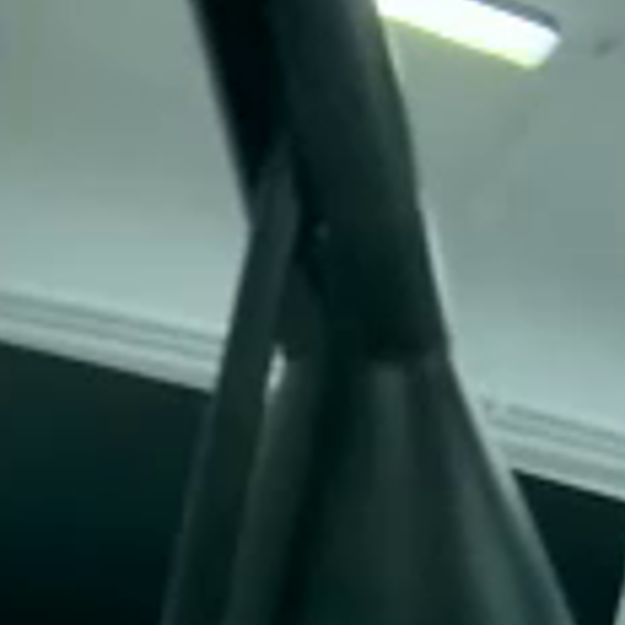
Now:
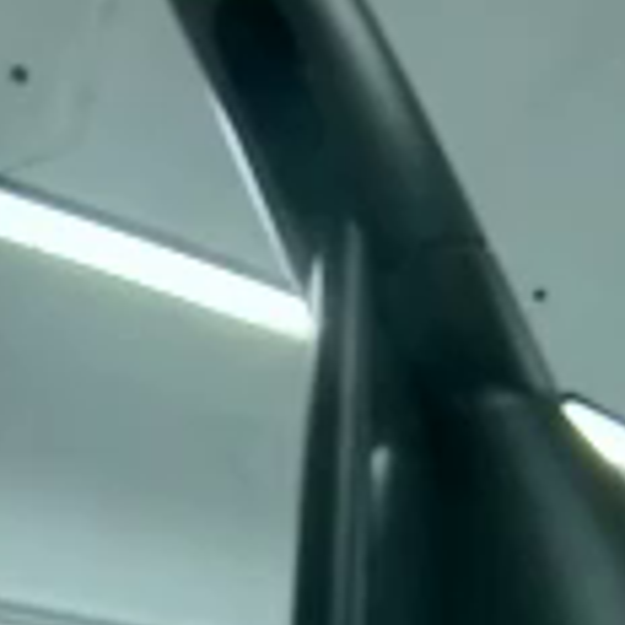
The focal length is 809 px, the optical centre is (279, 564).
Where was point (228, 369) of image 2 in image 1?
[454, 109]
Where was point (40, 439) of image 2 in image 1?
hidden
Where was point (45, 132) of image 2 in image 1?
out of view
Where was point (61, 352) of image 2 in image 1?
hidden
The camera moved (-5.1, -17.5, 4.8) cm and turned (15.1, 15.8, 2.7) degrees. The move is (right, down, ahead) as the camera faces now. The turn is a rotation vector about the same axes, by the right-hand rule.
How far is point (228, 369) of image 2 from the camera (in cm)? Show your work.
In image 1: (454, 109)
Lens distortion: too large to triangulate
Estimated depth ≈ 373.1 cm
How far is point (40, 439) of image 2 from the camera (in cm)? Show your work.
In image 1: hidden, so can't triangulate
Estimated depth ≈ 357.0 cm
